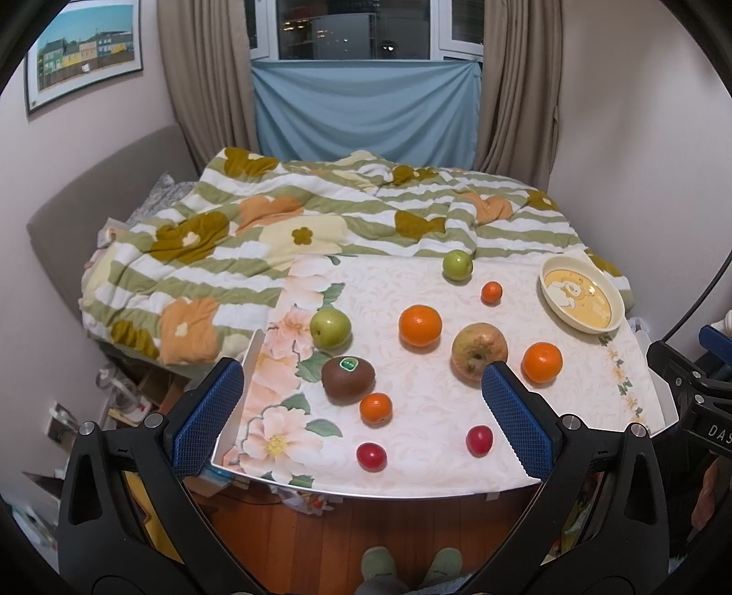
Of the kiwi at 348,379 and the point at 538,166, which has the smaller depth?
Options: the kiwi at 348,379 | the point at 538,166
the kiwi at 348,379

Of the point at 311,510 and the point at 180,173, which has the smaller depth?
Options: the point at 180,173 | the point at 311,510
the point at 311,510

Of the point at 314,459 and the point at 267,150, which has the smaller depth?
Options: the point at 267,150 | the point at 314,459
the point at 314,459

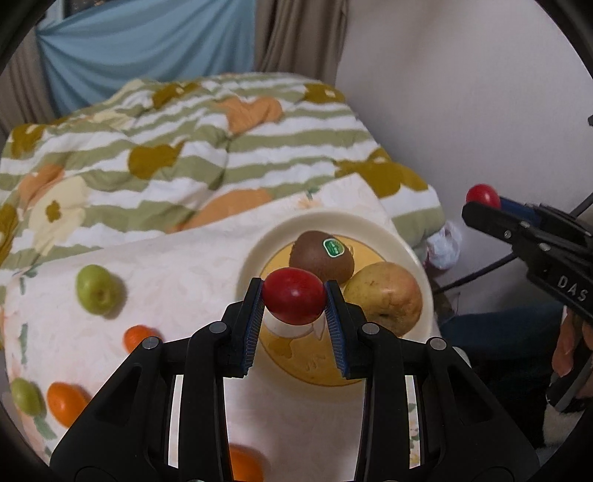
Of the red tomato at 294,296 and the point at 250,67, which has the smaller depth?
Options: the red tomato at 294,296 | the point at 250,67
the red tomato at 294,296

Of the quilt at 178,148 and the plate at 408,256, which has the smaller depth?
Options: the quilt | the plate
the plate

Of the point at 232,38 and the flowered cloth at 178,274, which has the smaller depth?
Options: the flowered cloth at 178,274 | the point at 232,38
the flowered cloth at 178,274

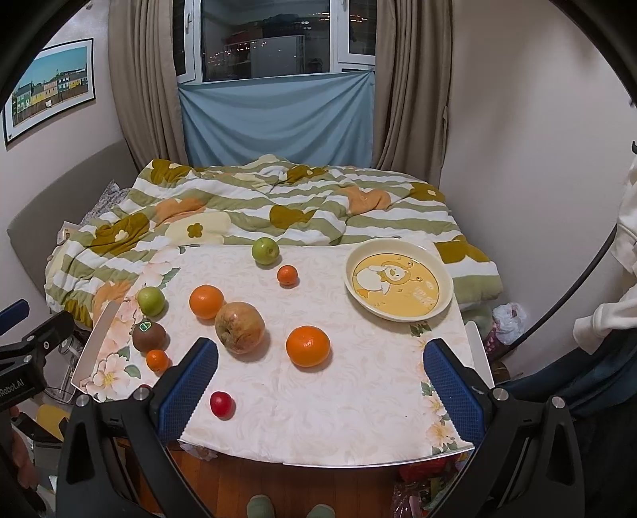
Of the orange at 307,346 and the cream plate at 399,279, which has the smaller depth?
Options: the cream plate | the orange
the orange

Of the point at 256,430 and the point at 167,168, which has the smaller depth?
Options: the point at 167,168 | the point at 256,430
the point at 256,430

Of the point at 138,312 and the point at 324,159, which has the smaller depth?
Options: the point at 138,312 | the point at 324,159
the point at 138,312

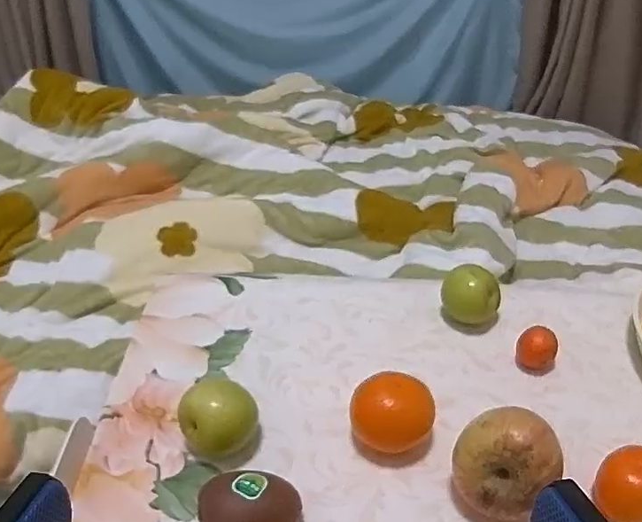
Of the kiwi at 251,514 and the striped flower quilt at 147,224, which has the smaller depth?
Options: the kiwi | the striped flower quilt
the kiwi

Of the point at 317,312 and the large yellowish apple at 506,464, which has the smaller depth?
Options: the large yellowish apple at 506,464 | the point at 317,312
the large yellowish apple at 506,464

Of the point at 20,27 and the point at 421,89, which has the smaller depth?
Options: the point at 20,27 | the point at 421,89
the point at 20,27

